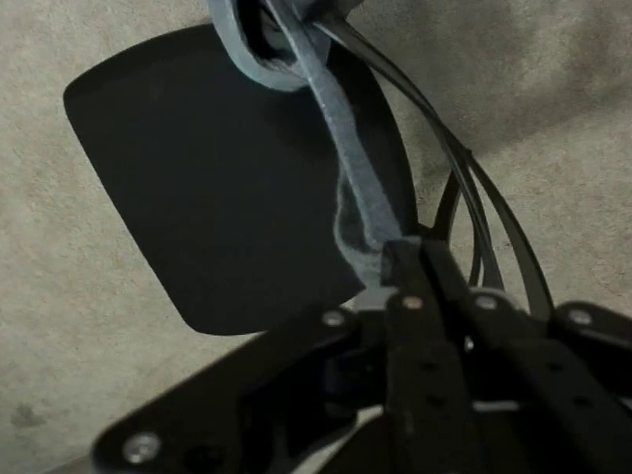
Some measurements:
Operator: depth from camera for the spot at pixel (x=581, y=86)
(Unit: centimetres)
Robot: It's roughly 107.5 cm from the lens.
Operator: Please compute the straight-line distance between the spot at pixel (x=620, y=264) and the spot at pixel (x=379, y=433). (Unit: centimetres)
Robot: Looks like 130.9 cm.
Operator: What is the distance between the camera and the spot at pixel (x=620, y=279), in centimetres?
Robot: 124.8 cm, roughly.
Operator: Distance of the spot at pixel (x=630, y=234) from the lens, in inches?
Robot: Maybe 47.1 in.
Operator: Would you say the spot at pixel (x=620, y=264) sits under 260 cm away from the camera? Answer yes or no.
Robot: yes
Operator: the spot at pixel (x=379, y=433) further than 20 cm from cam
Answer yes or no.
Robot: no
